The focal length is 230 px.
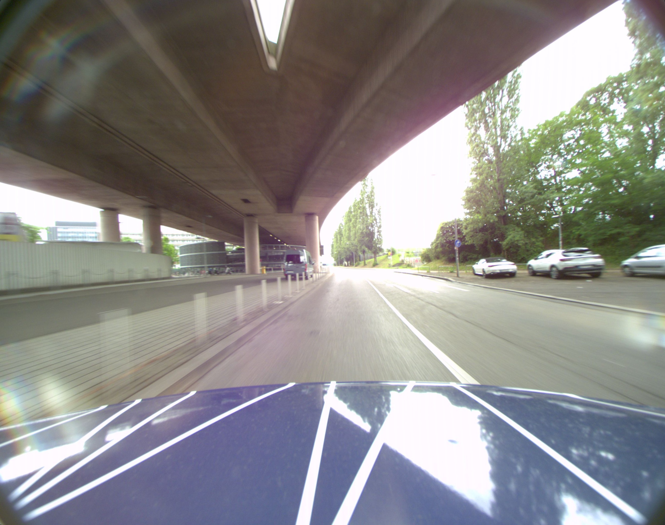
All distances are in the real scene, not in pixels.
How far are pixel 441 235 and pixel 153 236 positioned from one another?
1408 inches

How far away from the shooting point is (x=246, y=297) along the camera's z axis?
35.4ft

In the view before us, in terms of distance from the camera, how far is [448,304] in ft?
28.9

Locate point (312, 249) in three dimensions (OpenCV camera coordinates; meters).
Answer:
(-3.21, -2.30, 34.79)

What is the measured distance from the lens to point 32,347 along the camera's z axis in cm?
443

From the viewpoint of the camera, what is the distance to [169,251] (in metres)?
66.5

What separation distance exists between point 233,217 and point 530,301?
48.4 m

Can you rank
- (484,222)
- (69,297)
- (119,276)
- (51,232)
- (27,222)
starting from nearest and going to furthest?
1. (69,297)
2. (27,222)
3. (119,276)
4. (484,222)
5. (51,232)

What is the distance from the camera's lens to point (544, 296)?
9610 millimetres

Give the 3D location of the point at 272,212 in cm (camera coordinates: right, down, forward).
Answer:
(-900, -766, 3425)

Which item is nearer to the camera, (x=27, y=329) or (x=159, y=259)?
(x=27, y=329)

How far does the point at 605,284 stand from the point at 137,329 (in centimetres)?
1778

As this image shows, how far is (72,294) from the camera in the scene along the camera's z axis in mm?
10882

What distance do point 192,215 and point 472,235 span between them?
3862cm

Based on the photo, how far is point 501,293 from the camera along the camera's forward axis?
11.3m

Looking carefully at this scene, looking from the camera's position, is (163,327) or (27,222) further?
(27,222)

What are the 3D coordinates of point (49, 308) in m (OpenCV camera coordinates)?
(-9.47, 1.45, 7.77)

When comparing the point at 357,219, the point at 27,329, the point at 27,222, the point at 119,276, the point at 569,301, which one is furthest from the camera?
the point at 357,219

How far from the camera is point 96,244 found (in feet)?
76.5

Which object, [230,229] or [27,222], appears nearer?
[27,222]

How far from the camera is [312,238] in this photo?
114ft

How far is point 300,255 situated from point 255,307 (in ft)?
35.9

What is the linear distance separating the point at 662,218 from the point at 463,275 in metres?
14.3
